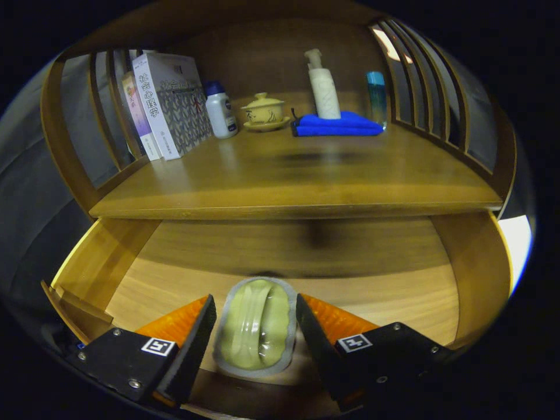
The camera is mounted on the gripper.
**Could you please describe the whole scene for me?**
A wide-angle view shows a wooden cabinet with an open drawer below a shelf. On the shelf are books, a few bottles, a lidded cup on a saucer and a folded blue cloth. Two black and orange gripper jaws reach in from the bottom, on either side of a pale green object with a clear rim in the drawer.

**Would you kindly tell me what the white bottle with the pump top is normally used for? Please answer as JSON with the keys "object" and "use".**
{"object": "white pump bottle", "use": "dispensing a liquid such as soap or lotion"}

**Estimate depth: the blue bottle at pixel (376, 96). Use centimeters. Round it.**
26

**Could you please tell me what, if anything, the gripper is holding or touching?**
Possibly the pale green object between its jaws; contact isn't clear.

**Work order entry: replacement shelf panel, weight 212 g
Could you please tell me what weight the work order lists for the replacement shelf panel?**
212 g

